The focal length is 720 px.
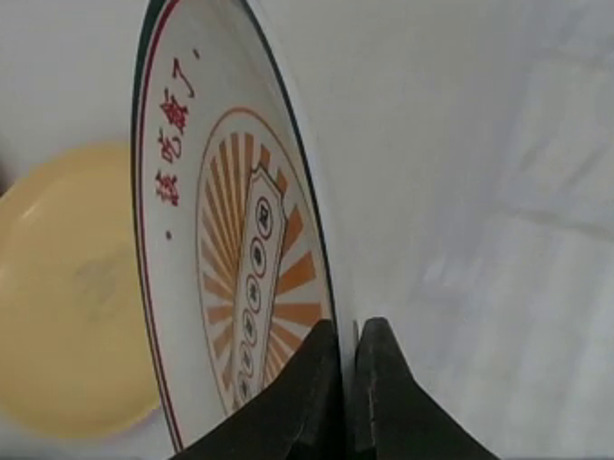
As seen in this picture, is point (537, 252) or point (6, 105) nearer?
point (537, 252)

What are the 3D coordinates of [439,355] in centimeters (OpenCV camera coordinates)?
(8.1, 7.7, 43.0)

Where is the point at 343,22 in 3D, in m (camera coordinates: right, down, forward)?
(0.026, -0.146, 0.506)

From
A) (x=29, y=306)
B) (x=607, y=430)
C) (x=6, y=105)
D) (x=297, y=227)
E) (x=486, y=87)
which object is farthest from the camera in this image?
(x=6, y=105)

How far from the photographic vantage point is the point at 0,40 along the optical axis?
60.1cm

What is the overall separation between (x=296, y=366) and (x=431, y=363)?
0.33 m

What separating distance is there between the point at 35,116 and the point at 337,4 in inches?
9.77

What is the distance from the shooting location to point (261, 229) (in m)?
0.19

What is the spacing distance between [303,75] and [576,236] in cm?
21.8

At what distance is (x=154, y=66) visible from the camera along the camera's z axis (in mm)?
212

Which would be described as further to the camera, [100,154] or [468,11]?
[100,154]

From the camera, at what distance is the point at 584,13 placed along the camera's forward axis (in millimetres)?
452

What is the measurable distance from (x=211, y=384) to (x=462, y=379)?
0.763 ft

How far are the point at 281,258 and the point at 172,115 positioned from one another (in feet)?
0.19

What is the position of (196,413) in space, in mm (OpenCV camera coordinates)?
(-35, 59, 235)

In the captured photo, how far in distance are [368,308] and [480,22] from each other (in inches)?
8.10

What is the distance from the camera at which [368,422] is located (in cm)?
8.9

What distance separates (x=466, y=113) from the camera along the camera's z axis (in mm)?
462

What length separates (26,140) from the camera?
0.57m

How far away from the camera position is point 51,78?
576mm

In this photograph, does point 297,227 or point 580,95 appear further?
point 580,95

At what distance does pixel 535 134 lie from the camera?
44.3 cm

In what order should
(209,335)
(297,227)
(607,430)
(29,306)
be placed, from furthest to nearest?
(29,306), (607,430), (209,335), (297,227)
